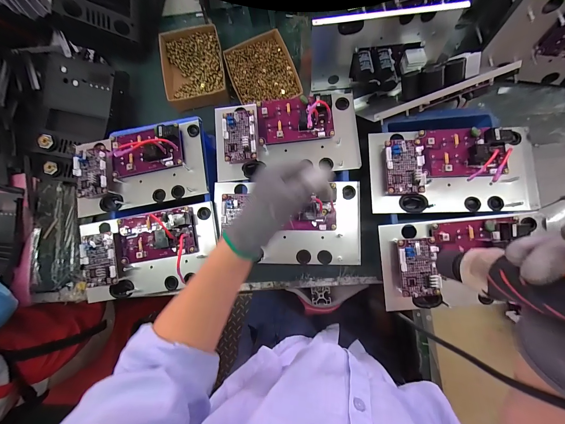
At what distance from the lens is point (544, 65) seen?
0.495 metres

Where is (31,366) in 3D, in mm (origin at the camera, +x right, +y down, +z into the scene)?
(-628, 386, 620)

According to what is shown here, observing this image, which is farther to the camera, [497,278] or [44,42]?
[44,42]

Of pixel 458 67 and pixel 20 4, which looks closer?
pixel 458 67

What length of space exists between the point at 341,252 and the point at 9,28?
95.3 centimetres

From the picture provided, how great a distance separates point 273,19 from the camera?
0.585 metres

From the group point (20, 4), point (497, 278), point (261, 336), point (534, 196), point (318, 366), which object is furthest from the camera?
point (20, 4)

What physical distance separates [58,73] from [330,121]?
0.610 m

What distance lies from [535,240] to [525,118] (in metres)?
0.564

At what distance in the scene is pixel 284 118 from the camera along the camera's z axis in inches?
18.26

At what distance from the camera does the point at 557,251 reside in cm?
14.9

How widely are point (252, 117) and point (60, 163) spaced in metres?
0.476

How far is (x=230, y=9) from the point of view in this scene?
0.599 metres

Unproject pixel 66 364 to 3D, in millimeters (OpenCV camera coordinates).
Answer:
(-609, 430, 700)

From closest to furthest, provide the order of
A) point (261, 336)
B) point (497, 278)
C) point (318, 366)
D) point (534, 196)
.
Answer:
point (497, 278)
point (318, 366)
point (534, 196)
point (261, 336)

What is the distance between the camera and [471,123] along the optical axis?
47.0cm

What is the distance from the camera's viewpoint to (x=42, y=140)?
0.539 m

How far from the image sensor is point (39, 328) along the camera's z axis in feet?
2.223

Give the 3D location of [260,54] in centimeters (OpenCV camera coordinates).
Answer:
(-5.2, -36.6, 57.7)

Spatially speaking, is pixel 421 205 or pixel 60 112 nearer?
pixel 421 205

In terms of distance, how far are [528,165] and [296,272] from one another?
45.0cm

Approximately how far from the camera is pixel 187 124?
484 mm

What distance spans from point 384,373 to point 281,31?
750 mm
